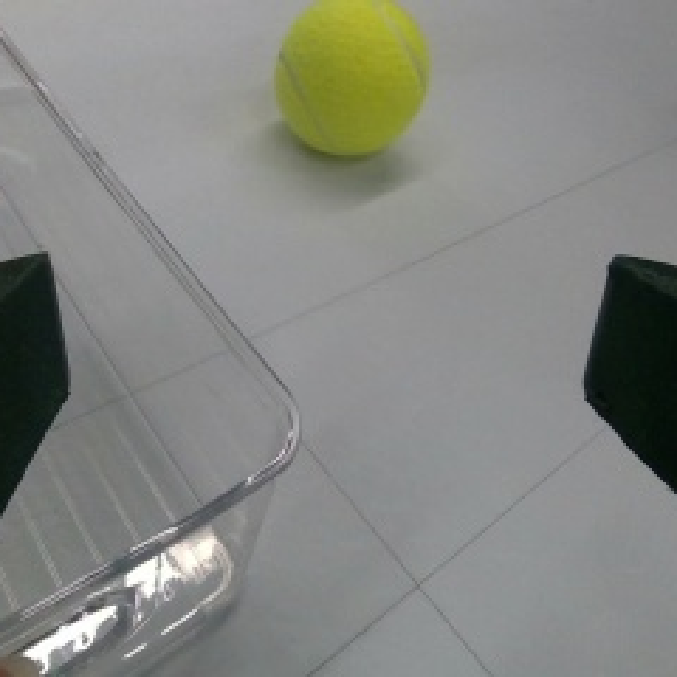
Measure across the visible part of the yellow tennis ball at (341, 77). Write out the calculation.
True size ≈ 6.3 cm
Opposite edges: (275, 77), (427, 77)
Size in pixels = 427 − 275 = 152 px
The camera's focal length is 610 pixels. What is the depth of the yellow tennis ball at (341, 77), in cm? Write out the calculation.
Distance = focal length × true size ÷ size in pixels = 610 × 6.3 ÷ 152 = 25.3 cm
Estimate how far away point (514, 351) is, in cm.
22.3
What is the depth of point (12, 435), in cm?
8.1
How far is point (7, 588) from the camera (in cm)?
14.3
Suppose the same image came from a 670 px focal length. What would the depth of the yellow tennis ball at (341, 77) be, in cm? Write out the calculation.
Distance = focal length × true size ÷ size in pixels = 670 × 6.3 ÷ 152 = 27.8 cm
